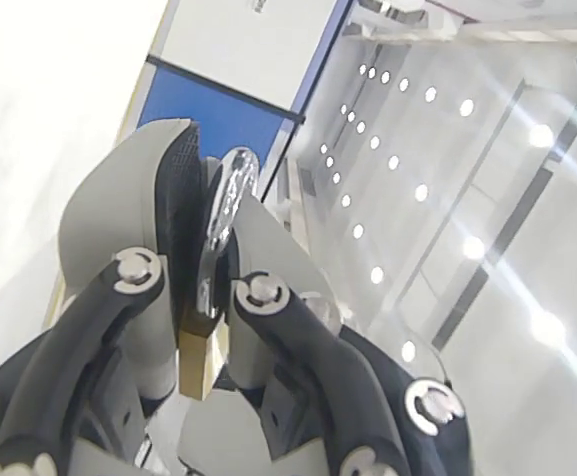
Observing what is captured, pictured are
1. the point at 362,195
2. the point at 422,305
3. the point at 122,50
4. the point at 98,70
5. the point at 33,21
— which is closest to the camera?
the point at 33,21

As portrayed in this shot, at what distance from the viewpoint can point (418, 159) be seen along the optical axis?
10.756 metres

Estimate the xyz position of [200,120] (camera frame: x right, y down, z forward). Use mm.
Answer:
(-579, -781, 3106)

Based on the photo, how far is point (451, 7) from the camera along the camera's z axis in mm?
9547

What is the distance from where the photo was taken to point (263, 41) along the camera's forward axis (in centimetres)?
287.1

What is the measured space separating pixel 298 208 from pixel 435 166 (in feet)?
10.349

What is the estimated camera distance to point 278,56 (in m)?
2.909

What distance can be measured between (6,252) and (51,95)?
0.578 feet

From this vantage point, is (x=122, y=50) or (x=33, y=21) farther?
(x=122, y=50)

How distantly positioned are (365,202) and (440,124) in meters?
2.326

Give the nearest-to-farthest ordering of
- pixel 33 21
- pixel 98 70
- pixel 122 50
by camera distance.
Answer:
1. pixel 33 21
2. pixel 98 70
3. pixel 122 50

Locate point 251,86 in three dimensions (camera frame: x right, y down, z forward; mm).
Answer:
(-227, -966, 2989)

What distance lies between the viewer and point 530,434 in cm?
829.4

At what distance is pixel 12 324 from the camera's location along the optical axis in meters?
2.955

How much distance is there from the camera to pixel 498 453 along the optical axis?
8.433 meters

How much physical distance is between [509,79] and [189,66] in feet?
28.192

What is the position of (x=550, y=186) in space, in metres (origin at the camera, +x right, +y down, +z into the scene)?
(4.600, -0.932, 9.095)

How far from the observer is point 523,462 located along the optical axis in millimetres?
8211

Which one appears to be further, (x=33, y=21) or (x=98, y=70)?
(x=98, y=70)

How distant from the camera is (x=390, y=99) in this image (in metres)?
11.551

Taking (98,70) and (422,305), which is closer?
(98,70)

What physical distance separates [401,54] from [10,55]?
39.826ft

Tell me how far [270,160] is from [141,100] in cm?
97.3
